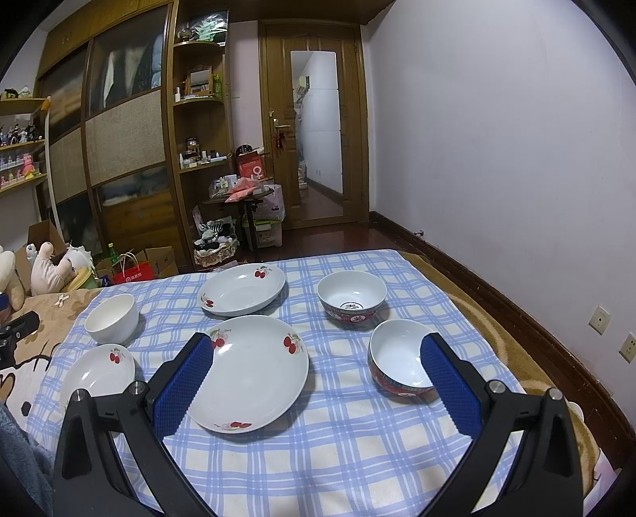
### Of point (358, 54) and point (454, 158), which is a longer way from the camera?
Point (358, 54)

### Point (347, 138) is how far from the camera? Use m.
Approx. 1.93 m

### Distance of point (315, 237) from the lens? Use m.
Approx. 2.01 m

